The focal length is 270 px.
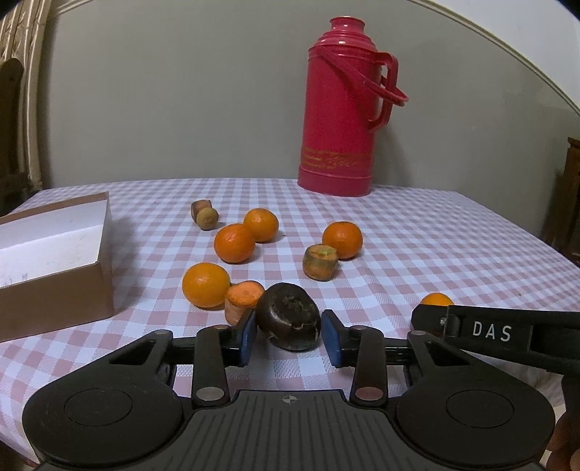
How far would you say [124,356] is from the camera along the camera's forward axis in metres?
0.075

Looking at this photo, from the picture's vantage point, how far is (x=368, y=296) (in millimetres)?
217

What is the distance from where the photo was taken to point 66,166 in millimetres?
503

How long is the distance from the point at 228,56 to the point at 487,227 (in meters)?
0.630

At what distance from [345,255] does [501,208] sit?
827 millimetres

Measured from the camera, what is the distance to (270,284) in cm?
22.5

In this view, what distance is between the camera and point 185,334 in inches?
6.43

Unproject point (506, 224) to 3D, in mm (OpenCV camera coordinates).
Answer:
(469, -56, 447)

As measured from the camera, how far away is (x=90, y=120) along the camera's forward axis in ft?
1.539

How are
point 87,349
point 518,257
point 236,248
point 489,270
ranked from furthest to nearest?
point 518,257
point 489,270
point 236,248
point 87,349

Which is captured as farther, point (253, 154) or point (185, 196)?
point (253, 154)

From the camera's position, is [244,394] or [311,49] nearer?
[244,394]

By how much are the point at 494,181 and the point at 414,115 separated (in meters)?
0.379

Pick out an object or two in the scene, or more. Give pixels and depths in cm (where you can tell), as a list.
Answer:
- open brown cardboard box [54, 297]
- red thermos [341, 109]: 41.7 cm
- dark brown round fruit [288, 319]: 14.0 cm
- orange carrot stub [241, 295]: 16.7 cm
- greenish-brown stub [321, 261]: 22.6 cm

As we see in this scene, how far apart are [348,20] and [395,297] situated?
0.499 meters

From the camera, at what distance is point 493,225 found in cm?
42.4

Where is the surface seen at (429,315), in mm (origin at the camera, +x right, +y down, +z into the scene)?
(90, 43, 157)

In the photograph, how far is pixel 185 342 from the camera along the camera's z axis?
0.312 ft
